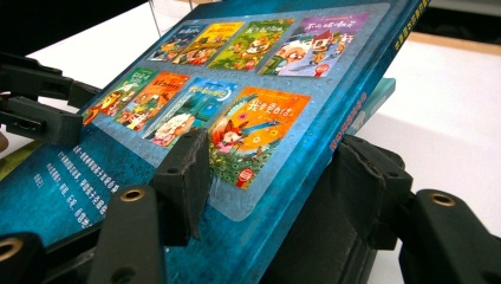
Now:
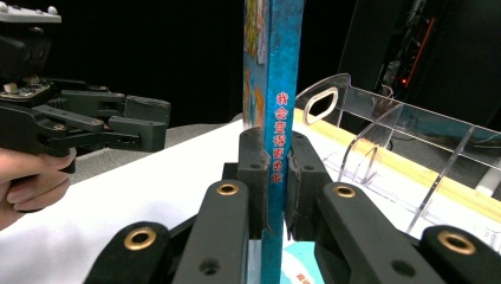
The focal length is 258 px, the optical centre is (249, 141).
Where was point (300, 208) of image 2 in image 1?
on the gripper
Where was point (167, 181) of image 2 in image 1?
[59, 62]
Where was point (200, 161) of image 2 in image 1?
[91, 43]
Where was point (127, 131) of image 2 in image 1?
moved
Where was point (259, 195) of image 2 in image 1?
on the gripper
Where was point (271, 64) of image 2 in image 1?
moved
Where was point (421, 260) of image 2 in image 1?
on the gripper
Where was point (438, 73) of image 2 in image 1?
out of view
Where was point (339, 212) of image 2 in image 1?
on the gripper
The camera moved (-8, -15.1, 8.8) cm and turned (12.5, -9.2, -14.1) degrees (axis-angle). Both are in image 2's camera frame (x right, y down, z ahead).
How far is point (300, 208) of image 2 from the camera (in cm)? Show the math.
Same point in image 1: it moves with the camera, so can't triangulate
Depth by eye ≈ 8.3 cm
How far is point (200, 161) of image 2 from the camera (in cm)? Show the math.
Same point in image 1: (91, 43)
Lens distortion: small
Corrected for the turn = (91, 43) rotated by (-12.5, 9.2, 14.1) degrees = (169, 82)
Shift in y = 82 − 161 = -79 px
Pixels from centre = 82 − 141 = -59 px
Depth = (focal length × move down − pixels from centre × move ahead) ÷ shift = (258 × (-15.1) − (-59) × 8.8) ÷ (-79) = (-3895.8 − (-519.2)) ÷ (-79) = -3376.6 ÷ (-79) = 42.7 cm
